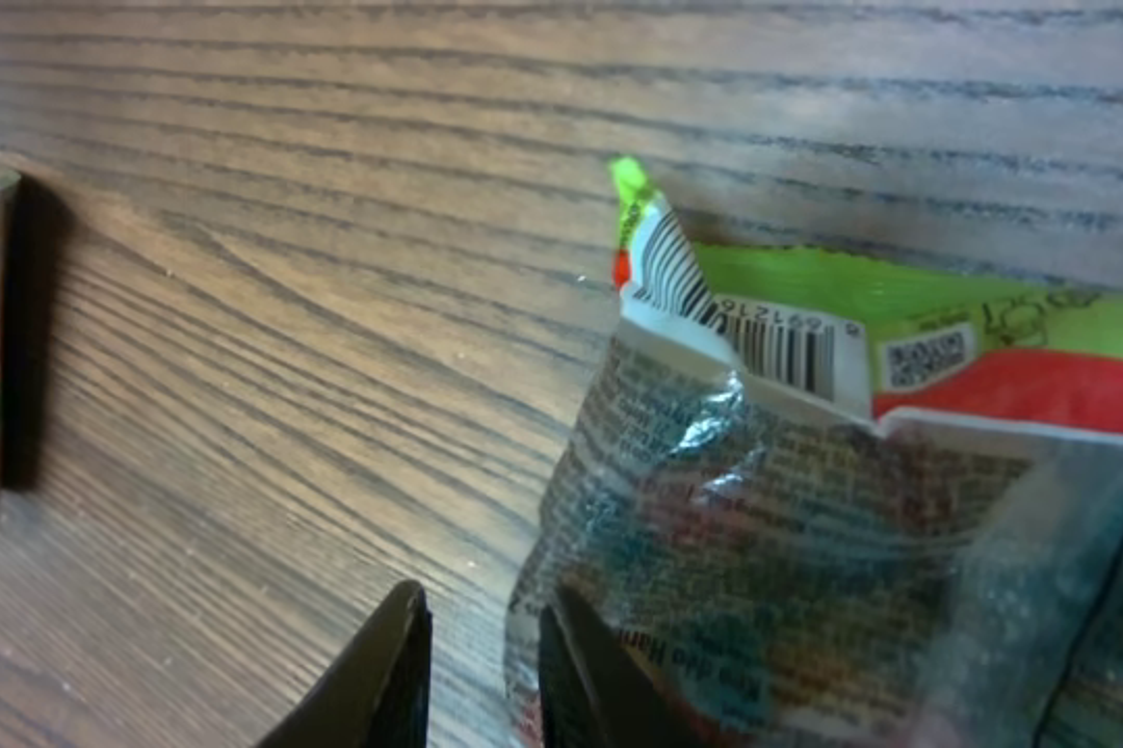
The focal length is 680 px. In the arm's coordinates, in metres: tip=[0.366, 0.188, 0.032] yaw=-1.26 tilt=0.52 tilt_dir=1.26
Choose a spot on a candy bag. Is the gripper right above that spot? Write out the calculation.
Candy bag: pixel (845, 497)
Spot straight below the gripper: (564, 531)
Offset right in the image ≈ 0.047 m
Offset up in the image ≈ 0.014 m
Image right, in the arm's axes = (cos(yaw), sin(yaw)) = (cos(-1.26), sin(-1.26)) = (0.306, -0.952)
Image up, in the arm's axes = (-sin(yaw), cos(yaw)) = (0.952, 0.306)
Move = offset right × image right + offset up × image up = 0.047 × (0.306, -0.952) + 0.014 × (0.952, 0.306) = (0.028, -0.040) m
New position = tip + move = (0.366, 0.188) + (0.028, -0.040) = (0.394, 0.148) m
Distance to move = √(0.028² + (-0.040)²) = 0.049 m
Lined up (within 0.02 m)? 0.049 ≥ 0.02, so no
